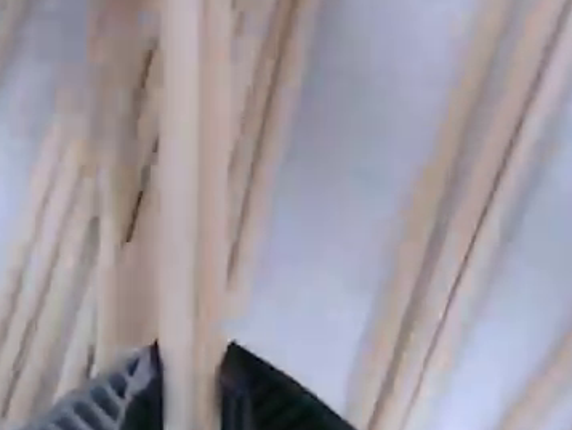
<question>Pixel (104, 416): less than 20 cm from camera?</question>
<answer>Yes</answer>
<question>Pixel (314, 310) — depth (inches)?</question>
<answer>6.9 in</answer>
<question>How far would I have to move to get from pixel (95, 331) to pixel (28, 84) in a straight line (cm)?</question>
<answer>6.4 cm</answer>
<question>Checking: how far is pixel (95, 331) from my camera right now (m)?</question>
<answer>0.182 m</answer>
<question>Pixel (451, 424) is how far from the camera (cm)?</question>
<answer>17.6 cm</answer>
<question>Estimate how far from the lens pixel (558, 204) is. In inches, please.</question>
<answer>6.5 in</answer>
